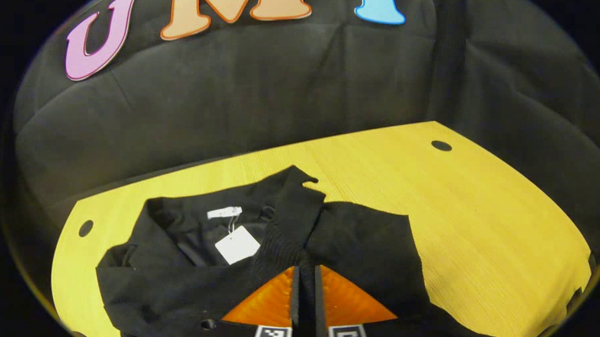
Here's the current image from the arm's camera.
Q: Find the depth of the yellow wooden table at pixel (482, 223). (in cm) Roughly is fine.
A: 21
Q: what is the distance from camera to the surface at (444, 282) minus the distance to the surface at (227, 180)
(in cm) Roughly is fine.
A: -18
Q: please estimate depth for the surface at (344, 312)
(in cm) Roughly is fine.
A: 7
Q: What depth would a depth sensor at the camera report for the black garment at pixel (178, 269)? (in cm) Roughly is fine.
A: 16
